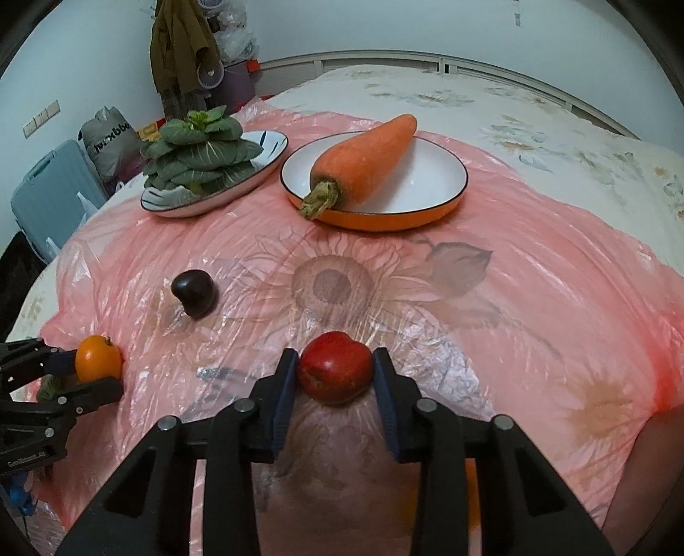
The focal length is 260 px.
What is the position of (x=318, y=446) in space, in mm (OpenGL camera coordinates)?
(-7, -72, -103)

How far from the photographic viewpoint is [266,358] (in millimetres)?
132

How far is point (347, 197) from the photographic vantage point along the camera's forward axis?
0.565 ft

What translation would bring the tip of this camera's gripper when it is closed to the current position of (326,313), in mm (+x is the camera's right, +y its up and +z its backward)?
(-5, 22, -17)

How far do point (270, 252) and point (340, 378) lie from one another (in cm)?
11.0

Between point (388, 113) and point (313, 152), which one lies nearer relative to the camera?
point (313, 152)

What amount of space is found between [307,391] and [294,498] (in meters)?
0.05

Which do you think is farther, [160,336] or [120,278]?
[120,278]

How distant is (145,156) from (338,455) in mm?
306

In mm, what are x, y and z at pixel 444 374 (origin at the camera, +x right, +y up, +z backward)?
(54, -43, -117)

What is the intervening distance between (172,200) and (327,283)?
20.5cm

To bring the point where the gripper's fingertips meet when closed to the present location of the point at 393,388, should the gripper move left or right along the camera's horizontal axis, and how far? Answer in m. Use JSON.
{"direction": "right", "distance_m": 0.018}

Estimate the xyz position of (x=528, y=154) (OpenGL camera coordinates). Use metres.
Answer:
(0.274, 0.188, -0.261)

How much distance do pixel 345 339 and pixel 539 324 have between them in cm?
12.0

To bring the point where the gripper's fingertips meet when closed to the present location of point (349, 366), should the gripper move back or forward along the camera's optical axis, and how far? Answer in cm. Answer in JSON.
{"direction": "back", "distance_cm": 2.8}

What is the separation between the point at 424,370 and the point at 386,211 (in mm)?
116

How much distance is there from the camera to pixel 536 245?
0.521 feet

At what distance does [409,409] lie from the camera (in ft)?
0.23

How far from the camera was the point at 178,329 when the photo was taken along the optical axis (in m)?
0.15

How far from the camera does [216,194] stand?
0.21 m

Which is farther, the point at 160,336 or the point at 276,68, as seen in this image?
the point at 276,68

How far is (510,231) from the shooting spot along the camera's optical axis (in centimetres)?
17.1

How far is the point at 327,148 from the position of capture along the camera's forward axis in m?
0.26

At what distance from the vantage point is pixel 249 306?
0.15 meters

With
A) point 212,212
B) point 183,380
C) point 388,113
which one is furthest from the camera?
point 388,113

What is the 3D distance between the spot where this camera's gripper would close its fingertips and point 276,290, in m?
0.06

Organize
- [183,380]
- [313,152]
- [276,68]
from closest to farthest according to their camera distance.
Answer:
[183,380]
[313,152]
[276,68]
